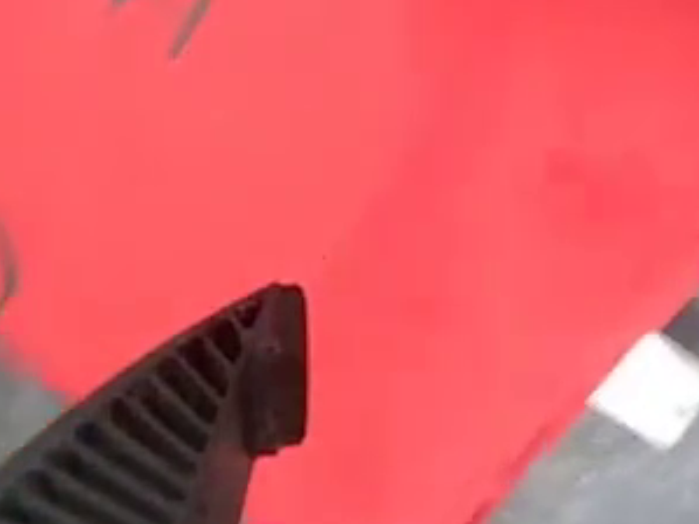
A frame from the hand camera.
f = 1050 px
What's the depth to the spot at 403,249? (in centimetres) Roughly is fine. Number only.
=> 19
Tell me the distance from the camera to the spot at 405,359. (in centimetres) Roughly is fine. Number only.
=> 20
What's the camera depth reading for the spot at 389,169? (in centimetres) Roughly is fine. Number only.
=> 19
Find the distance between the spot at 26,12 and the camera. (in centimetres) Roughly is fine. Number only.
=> 20
